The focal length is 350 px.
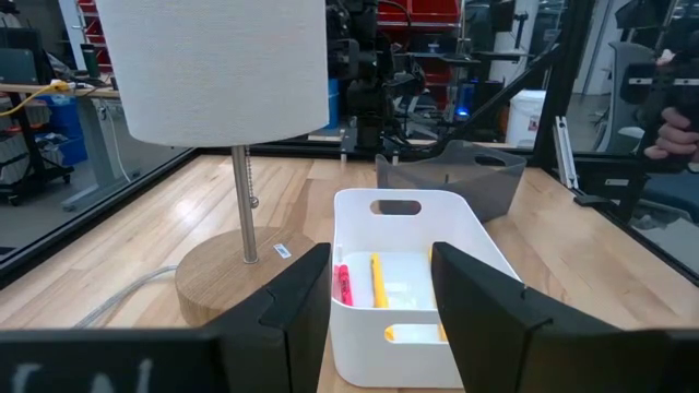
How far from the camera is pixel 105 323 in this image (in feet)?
1.031

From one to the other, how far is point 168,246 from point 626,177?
0.862m

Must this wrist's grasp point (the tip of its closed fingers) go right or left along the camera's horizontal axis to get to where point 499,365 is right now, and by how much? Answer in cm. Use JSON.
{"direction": "right", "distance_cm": 1.9}

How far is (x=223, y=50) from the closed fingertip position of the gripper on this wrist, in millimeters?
168

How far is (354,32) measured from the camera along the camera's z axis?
0.607 meters

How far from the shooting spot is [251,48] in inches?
8.35

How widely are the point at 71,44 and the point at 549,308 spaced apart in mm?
4388

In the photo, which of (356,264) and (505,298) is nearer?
(505,298)

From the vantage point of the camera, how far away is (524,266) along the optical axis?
16.08 inches

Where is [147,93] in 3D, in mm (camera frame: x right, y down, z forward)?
(-125, -65, 215)

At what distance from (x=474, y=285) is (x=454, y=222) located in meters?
0.329

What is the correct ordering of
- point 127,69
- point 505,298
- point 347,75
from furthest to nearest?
1. point 347,75
2. point 127,69
3. point 505,298

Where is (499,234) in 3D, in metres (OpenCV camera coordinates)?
(0.199, 0.047, 0.477)

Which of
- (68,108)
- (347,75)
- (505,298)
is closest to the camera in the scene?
(505,298)

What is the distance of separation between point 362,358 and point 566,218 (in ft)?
1.402

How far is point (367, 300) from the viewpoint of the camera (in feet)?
1.143

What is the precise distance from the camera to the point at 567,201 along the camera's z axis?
588 mm

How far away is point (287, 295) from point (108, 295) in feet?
1.206

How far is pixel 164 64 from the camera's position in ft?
0.677

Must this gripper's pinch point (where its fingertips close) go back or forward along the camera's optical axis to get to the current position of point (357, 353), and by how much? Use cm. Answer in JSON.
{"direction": "forward", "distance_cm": 13.5}

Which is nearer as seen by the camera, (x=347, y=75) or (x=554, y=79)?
(x=347, y=75)

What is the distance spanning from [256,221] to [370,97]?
1.121 ft

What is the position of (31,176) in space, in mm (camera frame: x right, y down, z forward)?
(-2291, -166, 2493)

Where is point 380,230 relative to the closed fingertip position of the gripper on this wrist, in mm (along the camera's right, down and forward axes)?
(23, 18, 310)

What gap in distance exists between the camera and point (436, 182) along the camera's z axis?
444 millimetres

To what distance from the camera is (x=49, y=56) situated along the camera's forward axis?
2.129 metres

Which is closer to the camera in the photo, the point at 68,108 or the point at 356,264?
the point at 356,264
